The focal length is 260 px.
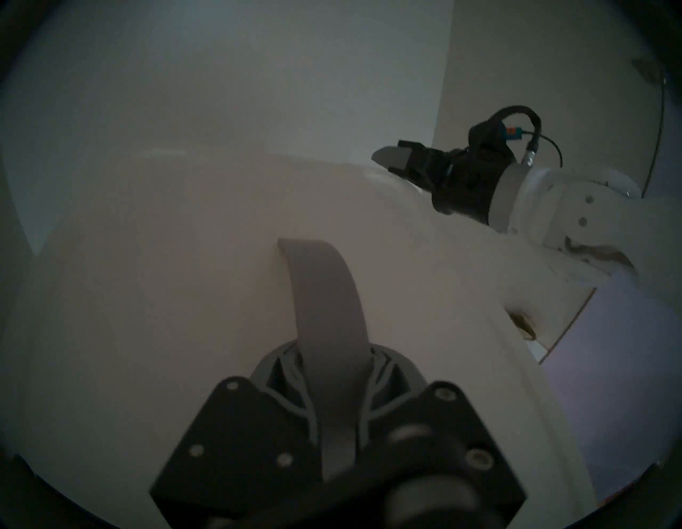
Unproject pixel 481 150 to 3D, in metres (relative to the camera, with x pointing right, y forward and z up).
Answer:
(0.148, 0.254, 0.118)

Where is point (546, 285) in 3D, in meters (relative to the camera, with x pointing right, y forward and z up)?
(0.467, 0.532, -0.050)

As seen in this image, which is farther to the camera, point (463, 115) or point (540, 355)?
point (463, 115)

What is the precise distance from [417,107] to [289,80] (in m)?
0.34

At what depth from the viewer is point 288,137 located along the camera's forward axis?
1.685 ft

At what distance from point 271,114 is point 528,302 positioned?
0.71 m

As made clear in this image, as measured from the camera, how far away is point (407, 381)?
85 millimetres

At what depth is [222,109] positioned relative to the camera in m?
0.43

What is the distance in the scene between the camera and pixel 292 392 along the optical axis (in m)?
0.08

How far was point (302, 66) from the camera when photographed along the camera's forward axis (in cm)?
45.0

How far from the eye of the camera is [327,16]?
41.5 cm

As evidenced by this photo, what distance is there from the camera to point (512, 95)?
48.2cm

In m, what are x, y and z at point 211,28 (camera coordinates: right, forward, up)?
(-0.209, 0.341, 0.382)

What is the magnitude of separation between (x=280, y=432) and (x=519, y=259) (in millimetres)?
680

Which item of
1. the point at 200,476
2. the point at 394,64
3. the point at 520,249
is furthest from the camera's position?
the point at 520,249

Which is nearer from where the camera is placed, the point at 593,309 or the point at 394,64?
the point at 593,309

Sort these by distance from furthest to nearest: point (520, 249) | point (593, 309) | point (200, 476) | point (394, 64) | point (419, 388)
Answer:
point (520, 249)
point (394, 64)
point (593, 309)
point (419, 388)
point (200, 476)

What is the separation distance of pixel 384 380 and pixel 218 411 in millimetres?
54

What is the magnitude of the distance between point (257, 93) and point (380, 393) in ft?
1.73

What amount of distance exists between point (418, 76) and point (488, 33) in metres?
0.19

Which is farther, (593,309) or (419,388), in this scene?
(593,309)

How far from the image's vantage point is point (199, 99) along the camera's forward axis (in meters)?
0.40

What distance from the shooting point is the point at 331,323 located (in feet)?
0.36
